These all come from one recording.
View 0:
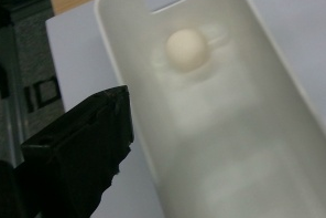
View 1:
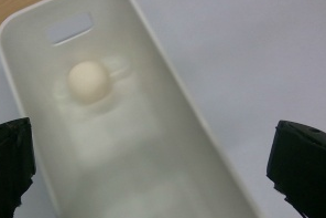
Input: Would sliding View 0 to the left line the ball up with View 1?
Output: yes
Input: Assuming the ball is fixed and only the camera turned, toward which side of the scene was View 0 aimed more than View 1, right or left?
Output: left
